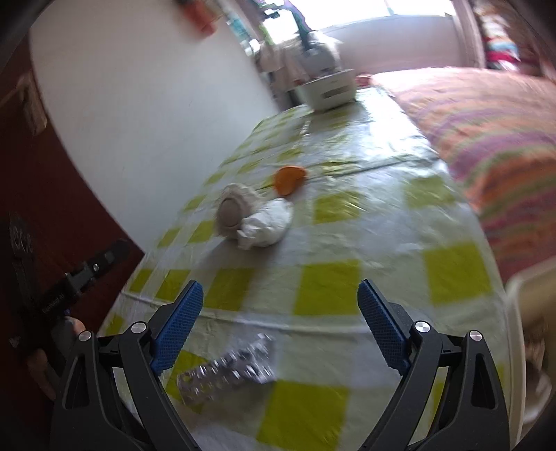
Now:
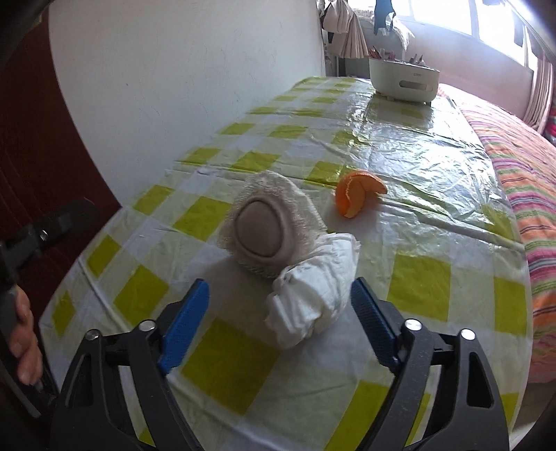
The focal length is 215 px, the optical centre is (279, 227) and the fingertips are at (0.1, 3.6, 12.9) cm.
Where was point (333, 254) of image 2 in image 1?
[267, 206]
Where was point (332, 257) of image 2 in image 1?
[267, 207]
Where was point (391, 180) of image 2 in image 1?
[316, 165]
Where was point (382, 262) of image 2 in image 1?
[308, 206]
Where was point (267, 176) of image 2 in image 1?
[228, 185]
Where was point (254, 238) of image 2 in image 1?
[229, 218]
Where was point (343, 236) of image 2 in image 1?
[276, 200]
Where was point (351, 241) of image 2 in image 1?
[282, 201]
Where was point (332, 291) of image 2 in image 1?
[267, 219]
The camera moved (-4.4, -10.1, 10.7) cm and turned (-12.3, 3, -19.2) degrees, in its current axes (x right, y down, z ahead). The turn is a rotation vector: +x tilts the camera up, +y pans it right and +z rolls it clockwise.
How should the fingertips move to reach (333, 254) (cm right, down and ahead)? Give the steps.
Match in image 1: (267, 206)
Lens distortion: small
With the camera's turn undone = (267, 206) rotated by (12.3, -3, 19.2) degrees = (271, 153)
Parallax in y = 153 - 254 = -101 px
Pixels from centre = 153 - 227 = -74 px
Depth = (focal length × move down - pixels from centre × move ahead) / parallax = (215 × (-10.1) - (-74) × 10.7) / (-101) = (-2171.5 - (-791.8)) / (-101) = -1379.7 / (-101) = 13.7 cm
Right of the camera = (x - centre x) × depth / focal length = (333 - 279) × 13.7 / 215 = 3.4 cm
Down from the camera = (y - centre y) × depth / focal length = (254 - 227) × 13.7 / 215 = 1.7 cm
From the fingertips = (right, down, depth) - fingertips = (3.4, 1.7, 13.7) - (0.1, 3.6, 12.9) = (3.3, -1.9, 0.8) cm
Between the fingers? maybe
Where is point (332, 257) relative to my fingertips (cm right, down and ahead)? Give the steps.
Match in image 1: (267, 207)
Lens distortion: small
With the camera's turn undone = (267, 207) rotated by (12.3, -3, 19.2) degrees = (271, 154)
Parallax in y = 154 - 257 = -103 px
Pixels from centre = 154 - 227 = -73 px
Depth = (focal length × move down - pixels from centre × move ahead) / parallax = (215 × (-10.1) - (-73) × 10.7) / (-103) = (-2171.5 - (-781.1)) / (-103) = -1390.4 / (-103) = 13.5 cm
Right of the camera = (x - centre x) × depth / focal length = (332 - 279) × 13.5 / 215 = 3.3 cm
Down from the camera = (y - centre y) × depth / focal length = (257 - 227) × 13.5 / 215 = 1.9 cm
From the fingertips = (right, down, depth) - fingertips = (3.3, 1.9, 13.5) - (0.1, 3.6, 12.9) = (3.2, -1.7, 0.6) cm
Between the fingers? maybe
